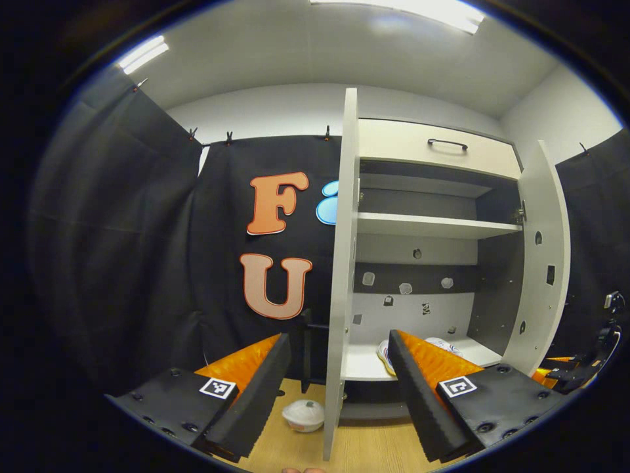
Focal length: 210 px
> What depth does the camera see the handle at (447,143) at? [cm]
approximately 45.6 centimetres
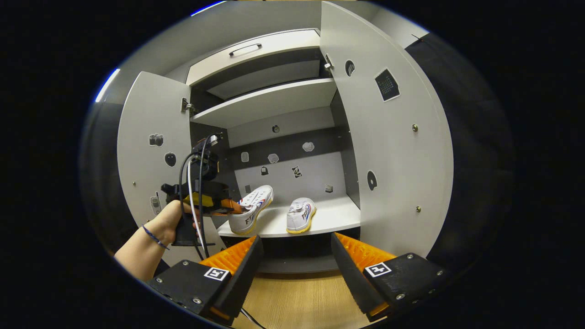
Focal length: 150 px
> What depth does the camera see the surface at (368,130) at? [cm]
approximately 22.4 centimetres
